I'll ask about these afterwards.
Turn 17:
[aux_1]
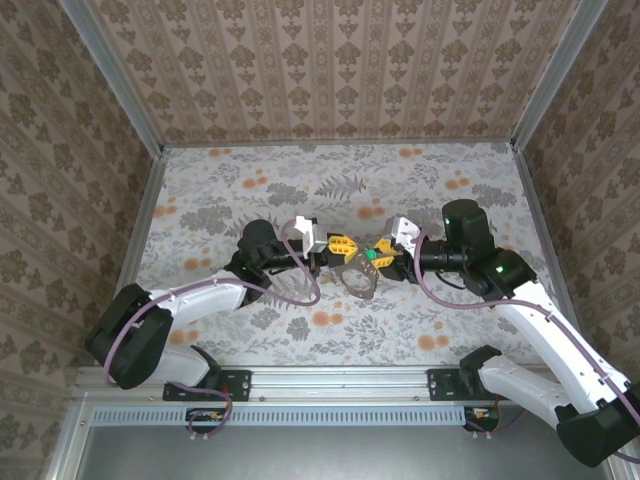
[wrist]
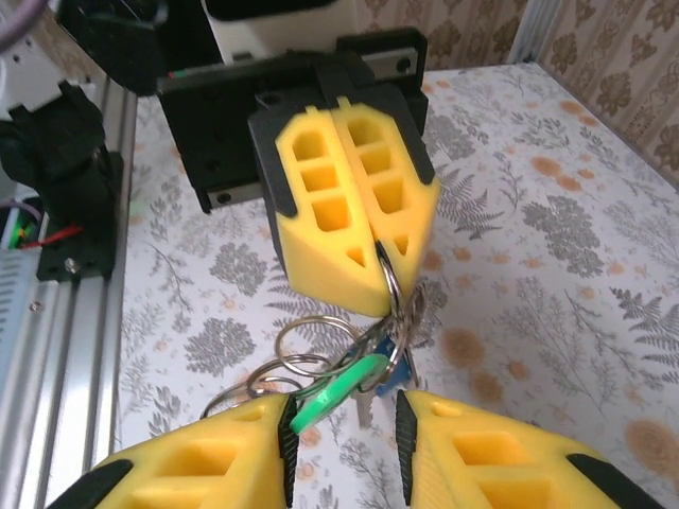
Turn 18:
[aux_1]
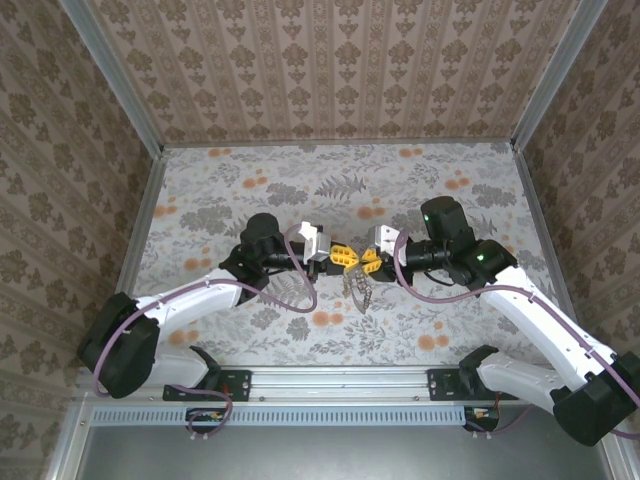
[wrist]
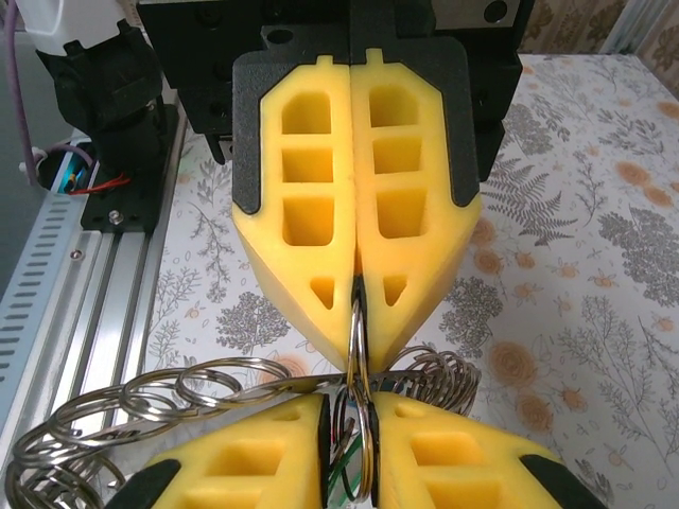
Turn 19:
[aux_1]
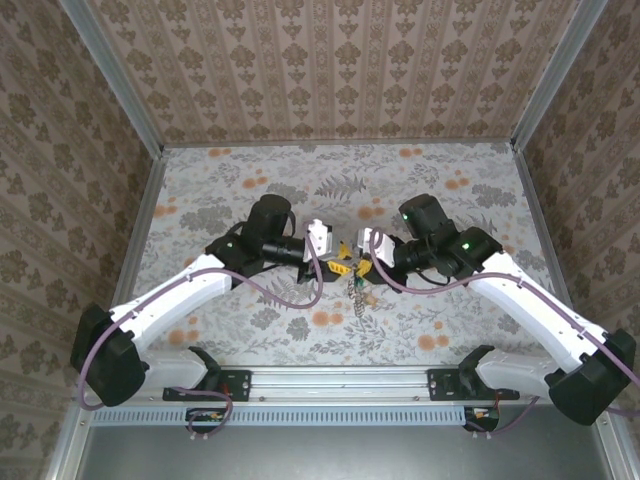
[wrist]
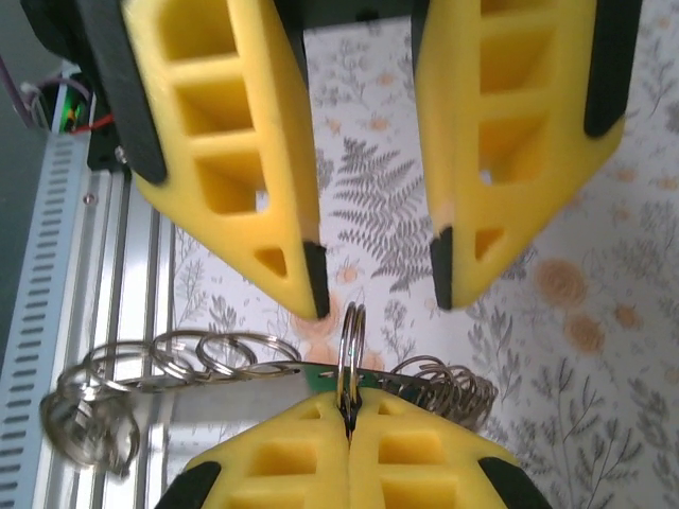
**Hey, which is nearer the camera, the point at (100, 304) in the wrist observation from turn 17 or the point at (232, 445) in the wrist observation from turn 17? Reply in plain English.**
The point at (232, 445) in the wrist observation from turn 17 is nearer.

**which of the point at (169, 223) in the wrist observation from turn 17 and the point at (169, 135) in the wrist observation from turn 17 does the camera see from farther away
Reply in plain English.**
My answer is the point at (169, 135) in the wrist observation from turn 17.

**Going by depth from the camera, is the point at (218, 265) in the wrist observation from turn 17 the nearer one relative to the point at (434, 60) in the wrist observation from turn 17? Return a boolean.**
true

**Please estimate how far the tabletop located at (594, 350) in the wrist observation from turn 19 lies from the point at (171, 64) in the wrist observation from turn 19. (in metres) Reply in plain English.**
0.339 meters or so.

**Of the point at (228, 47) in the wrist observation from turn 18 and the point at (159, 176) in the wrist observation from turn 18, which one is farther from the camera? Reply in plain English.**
Farther: the point at (159, 176) in the wrist observation from turn 18

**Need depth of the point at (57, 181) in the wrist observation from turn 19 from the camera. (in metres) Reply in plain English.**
Maybe 0.385 meters.

